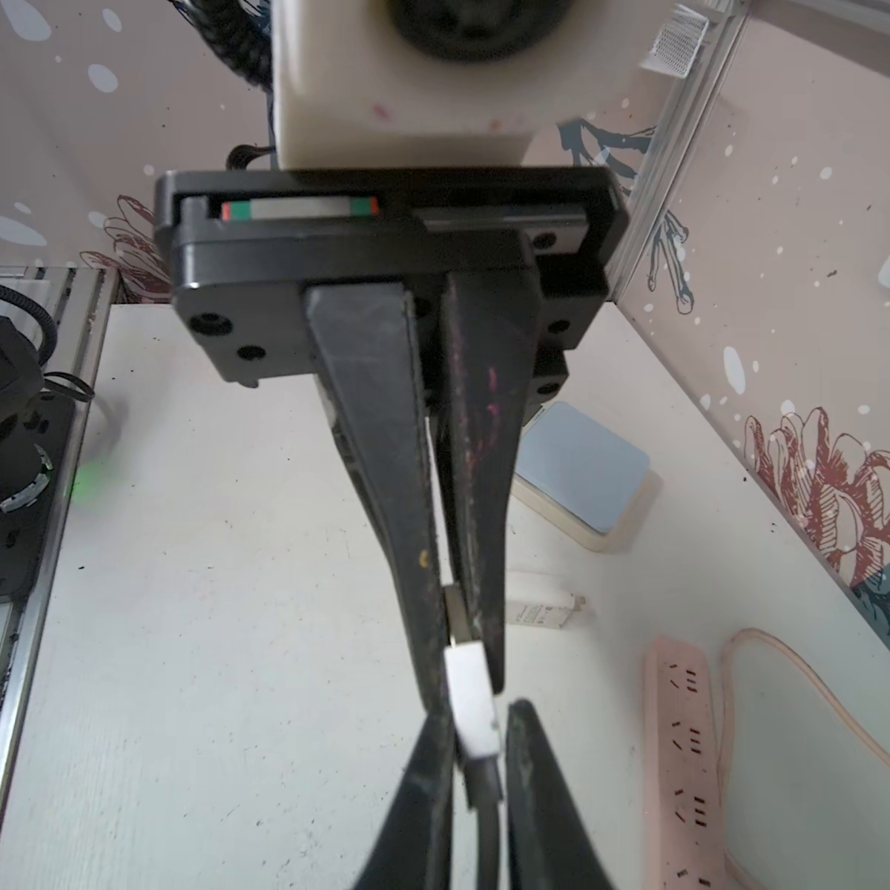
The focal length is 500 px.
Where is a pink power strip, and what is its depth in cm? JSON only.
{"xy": [679, 795], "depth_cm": 34.1}
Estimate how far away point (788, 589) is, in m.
0.516
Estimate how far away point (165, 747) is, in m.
0.321
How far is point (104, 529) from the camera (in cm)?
40.6
